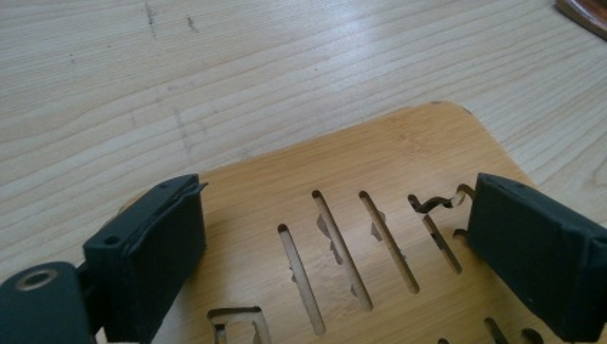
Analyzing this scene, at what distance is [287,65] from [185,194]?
0.100 metres

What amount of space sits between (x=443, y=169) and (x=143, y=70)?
14.6cm

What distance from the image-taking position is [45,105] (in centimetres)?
14.3

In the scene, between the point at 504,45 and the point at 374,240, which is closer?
the point at 374,240

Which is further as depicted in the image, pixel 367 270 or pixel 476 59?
pixel 476 59

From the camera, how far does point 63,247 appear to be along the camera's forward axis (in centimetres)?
10.8

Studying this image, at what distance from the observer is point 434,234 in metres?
0.103

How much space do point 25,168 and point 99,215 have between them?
4.3cm

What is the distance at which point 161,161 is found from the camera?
0.127 meters

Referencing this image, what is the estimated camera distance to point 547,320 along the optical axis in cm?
6.6

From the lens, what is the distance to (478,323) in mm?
88

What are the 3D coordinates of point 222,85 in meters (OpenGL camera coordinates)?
(-0.039, 0.042, -0.149)

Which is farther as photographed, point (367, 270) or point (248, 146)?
point (248, 146)

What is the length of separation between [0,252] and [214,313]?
3.23 inches

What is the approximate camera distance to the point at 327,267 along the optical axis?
9.7 centimetres

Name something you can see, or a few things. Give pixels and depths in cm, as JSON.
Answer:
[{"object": "slotted bamboo coaster", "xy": [372, 172], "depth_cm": 11.4}]

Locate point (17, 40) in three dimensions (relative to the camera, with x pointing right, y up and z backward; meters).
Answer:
(-0.155, 0.071, -0.168)

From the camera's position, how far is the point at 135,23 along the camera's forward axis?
175 millimetres
